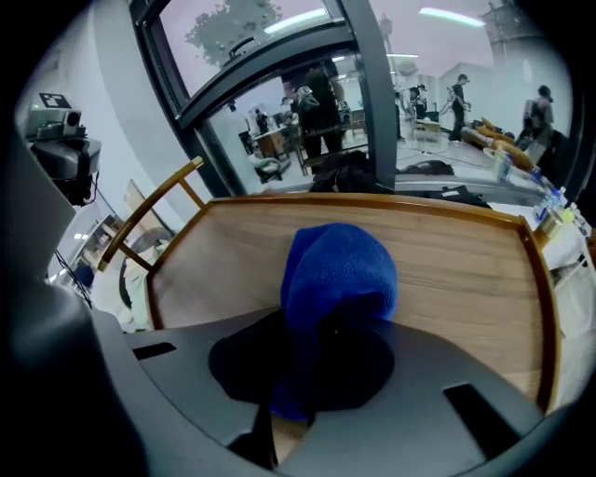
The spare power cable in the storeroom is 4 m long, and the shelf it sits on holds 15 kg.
Q: Camera-to-point (326, 200) range in cm?
A: roughly 18.7 cm
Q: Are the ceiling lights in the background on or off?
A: On
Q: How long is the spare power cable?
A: 4 m
Q: Along the viewing direction, how far away is the point at (337, 271) in cm?
A: roughly 8.2 cm
Q: closest to cam between point (416, 287) and point (403, 249)?
A: point (416, 287)
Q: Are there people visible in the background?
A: Yes, several people can be seen through the window.
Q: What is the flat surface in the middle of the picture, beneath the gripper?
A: A wooden tray with a raised rim
